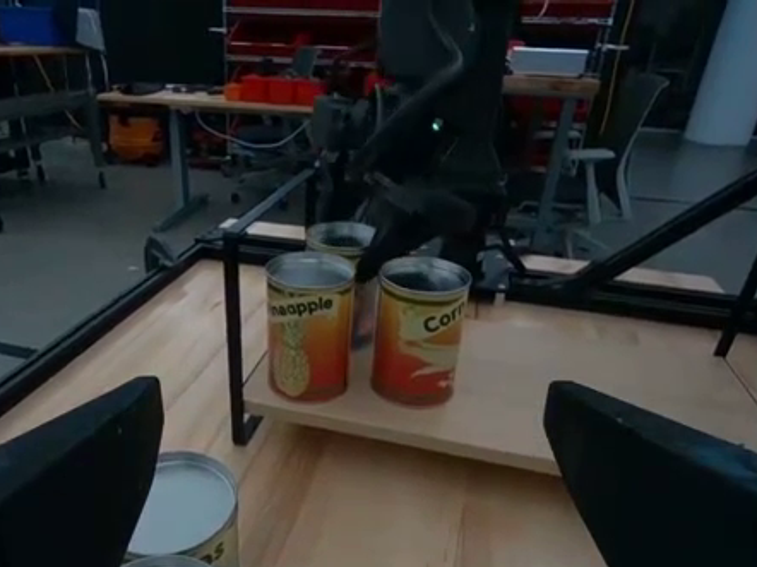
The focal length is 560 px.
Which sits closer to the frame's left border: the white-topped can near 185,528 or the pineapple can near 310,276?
The white-topped can
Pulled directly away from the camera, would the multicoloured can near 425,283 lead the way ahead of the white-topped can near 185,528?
Yes
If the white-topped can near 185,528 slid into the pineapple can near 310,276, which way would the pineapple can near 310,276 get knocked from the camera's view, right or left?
Right
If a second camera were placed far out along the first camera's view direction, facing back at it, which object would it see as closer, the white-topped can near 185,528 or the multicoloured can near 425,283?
The multicoloured can
